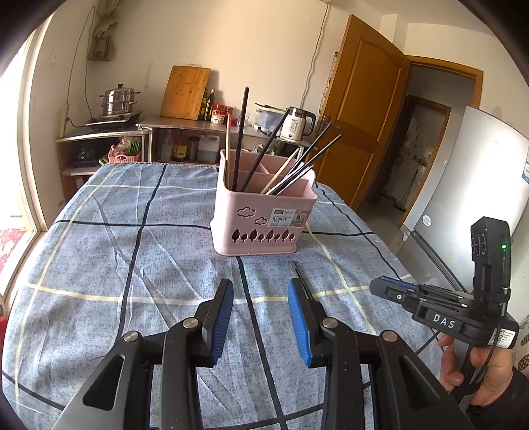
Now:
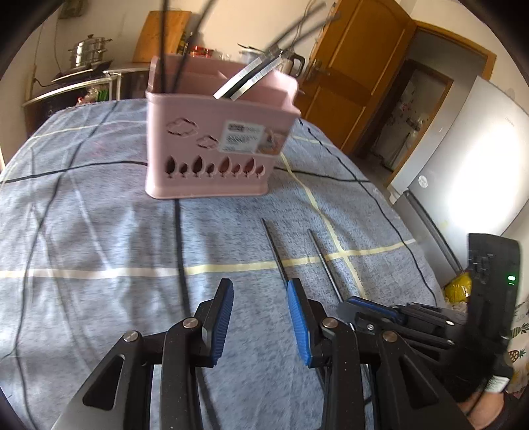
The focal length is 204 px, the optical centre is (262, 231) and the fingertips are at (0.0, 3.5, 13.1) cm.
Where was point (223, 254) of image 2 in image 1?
[273, 291]
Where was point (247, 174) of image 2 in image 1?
[284, 239]
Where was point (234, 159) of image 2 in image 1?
[276, 230]
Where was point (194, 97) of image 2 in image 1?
[255, 194]
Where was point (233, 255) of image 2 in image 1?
[279, 291]
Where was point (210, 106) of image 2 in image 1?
[264, 199]
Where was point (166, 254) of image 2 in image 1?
[238, 291]
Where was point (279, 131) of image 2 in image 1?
[305, 212]
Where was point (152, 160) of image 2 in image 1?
[224, 231]
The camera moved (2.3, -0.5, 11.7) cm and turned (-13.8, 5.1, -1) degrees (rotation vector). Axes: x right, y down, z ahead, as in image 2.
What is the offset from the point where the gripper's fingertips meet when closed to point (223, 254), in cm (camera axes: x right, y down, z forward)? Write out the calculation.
In image 1: (273, 291)
Lens distortion: small
Corrected for the turn = (273, 291) rotated by (13.8, -5.1, 1) degrees = (254, 240)
Parallax in x = 254 − 223 = 31 px
Pixels from centre = 254 − 262 = -8 px
Depth = (focal length × move right − pixels from centre × move ahead) ÷ parallax = (204 × 2.3 − (-8) × 11.7) ÷ 31 = (469.2 − (-93.6)) ÷ 31 = 562.8 ÷ 31 = 18.2 cm
Right of the camera = (x − centre x) × depth ÷ focal length = (223 − 262) × 18.2 ÷ 204 = -3.5 cm
Down from the camera = (y − centre y) × depth ÷ focal length = (254 − 231) × 18.2 ÷ 204 = 2.1 cm
Offset = (right, down, depth) − fingertips = (-3.5, 2.1, 18.2) − (0.0, 3.5, 13.1) = (-3.5, -1.4, 5.1) cm
If I closed now, would that point be between the fingertips? no
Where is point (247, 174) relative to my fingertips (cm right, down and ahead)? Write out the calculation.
In image 1: (284, 239)
Lens distortion: small
Corrected for the turn = (284, 239) rotated by (13.8, -5.1, 1) degrees = (266, 190)
Parallax in x = 266 − 247 = 19 px
Pixels from centre = 266 − 262 = 4 px
Depth = (focal length × move right − pixels from centre × move ahead) ÷ parallax = (204 × 2.3 − 4 × 11.7) ÷ 19 = (469.2 − 46.8) ÷ 19 = 422.4 ÷ 19 = 22.2 cm
Right of the camera ≈ -1.6 cm
Down from the camera ≈ -6.4 cm
Offset = (right, down, depth) − fingertips = (-1.6, -6.4, 22.2) − (0.0, 3.5, 13.1) = (-1.6, -9.9, 9.1) cm
If I closed now, would that point be between the fingertips? no
